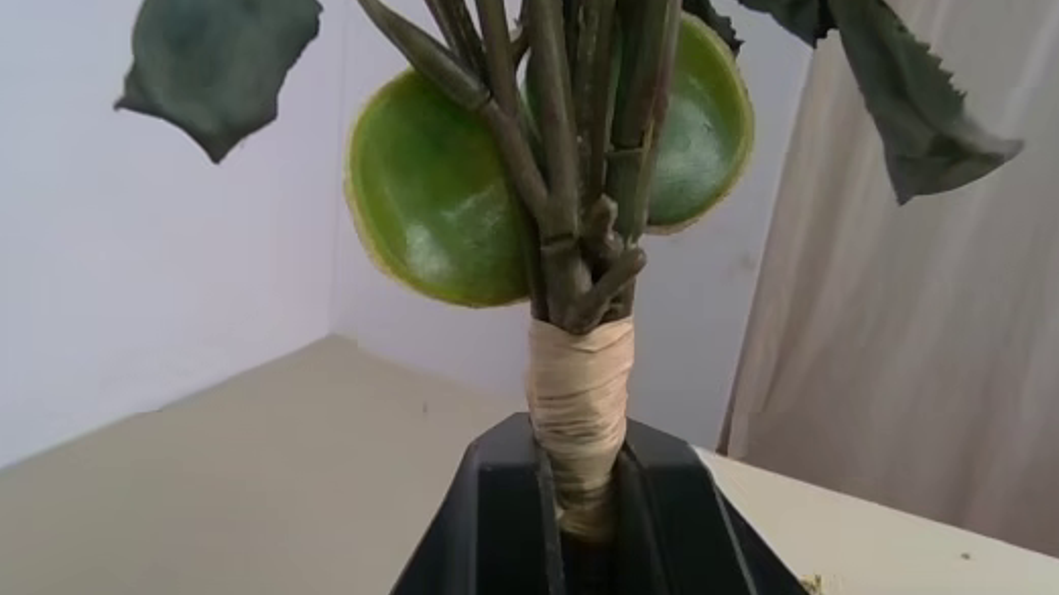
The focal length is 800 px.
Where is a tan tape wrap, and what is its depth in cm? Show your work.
Position in the image: (576, 370)
Endpoints: (569, 533), (582, 336)
Size in the image = sqrt((582 - 569)**2 + (533 - 336)**2) = 197 px
Actual size ~ 2.1 cm
Depth = focal length * actual size / size in the image = 800 * 2.1 / 197 = 8.5 cm
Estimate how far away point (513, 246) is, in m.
0.08
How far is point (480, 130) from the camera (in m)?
0.08
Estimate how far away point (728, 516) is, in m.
0.07
